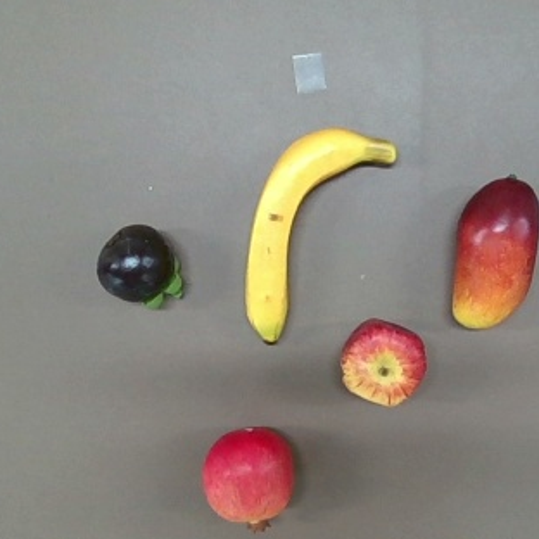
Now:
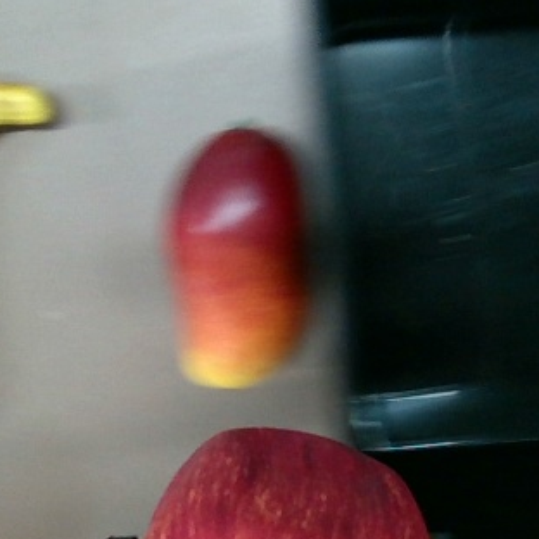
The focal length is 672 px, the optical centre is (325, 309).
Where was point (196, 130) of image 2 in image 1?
[470, 179]
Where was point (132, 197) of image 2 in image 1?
[425, 212]
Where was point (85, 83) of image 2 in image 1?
[413, 145]
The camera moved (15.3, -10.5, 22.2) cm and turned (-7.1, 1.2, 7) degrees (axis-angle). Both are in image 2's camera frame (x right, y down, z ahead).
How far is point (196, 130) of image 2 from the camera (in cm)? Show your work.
Same point in image 1: (470, 179)
Lens distortion: small
With the camera's turn undone = (470, 179) rotated by (7.1, -1.2, -7) degrees = (437, 74)
Parallax in x = 437 − 196 = 241 px
Pixels from centre = 437 − 325 = 112 px
Depth = (focal length × move right − pixels from centre × move ahead) / parallax = (672 × 15.3 − 112 × 22.2) / 241 = (10281.6 − 2486.4) / 241 = 7795.2 / 241 = 32.3 cm
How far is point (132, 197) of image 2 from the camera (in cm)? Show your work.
Same point in image 1: (425, 212)
Lens distortion: small
With the camera's turn undone = (425, 212) rotated by (7.1, -1.2, -7) degrees = (395, 115)
Parallax in x = 395 − 132 = 263 px
Pixels from centre = 395 − 325 = 70 px
Depth = (focal length × move right − pixels from centre × move ahead) / parallax = (672 × 15.3 − 70 × 22.2) / 263 = (10281.6 − 1554) / 263 = 8727.6 / 263 = 33.2 cm
